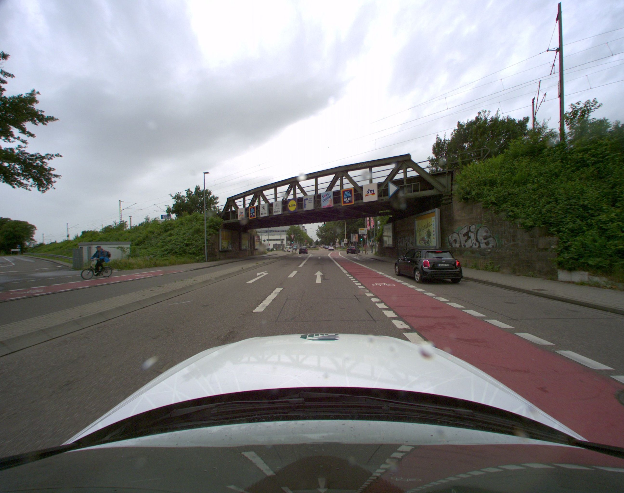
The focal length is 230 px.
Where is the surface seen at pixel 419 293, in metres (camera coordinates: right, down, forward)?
(3.30, 1.52, 7.43)

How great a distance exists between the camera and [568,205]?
915 cm

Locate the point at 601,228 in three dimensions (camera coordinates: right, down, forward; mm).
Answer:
(9757, -550, 7993)

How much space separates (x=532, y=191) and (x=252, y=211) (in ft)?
83.6

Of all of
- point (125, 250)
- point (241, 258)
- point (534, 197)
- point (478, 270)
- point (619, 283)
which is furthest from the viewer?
point (241, 258)

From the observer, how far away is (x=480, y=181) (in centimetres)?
1358

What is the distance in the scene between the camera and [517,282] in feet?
27.6

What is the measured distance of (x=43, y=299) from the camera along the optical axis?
27.4ft

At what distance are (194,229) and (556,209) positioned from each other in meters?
30.9

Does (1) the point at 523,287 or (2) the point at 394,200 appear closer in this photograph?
(1) the point at 523,287

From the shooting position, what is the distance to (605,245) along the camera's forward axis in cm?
750

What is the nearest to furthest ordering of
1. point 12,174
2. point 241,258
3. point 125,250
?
1. point 12,174
2. point 125,250
3. point 241,258

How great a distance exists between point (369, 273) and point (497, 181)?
8.28m

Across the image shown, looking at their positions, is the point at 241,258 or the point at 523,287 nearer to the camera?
the point at 523,287

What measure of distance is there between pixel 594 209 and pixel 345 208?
1595 cm

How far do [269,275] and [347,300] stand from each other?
21.9 feet

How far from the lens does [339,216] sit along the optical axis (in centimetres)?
3302

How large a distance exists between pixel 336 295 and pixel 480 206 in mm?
10314

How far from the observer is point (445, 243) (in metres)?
16.0

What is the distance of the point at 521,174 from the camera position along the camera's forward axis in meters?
11.8

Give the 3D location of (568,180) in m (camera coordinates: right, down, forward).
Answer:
(11.47, -2.91, 10.63)

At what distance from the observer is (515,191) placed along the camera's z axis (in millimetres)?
11380

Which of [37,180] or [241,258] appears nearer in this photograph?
[37,180]
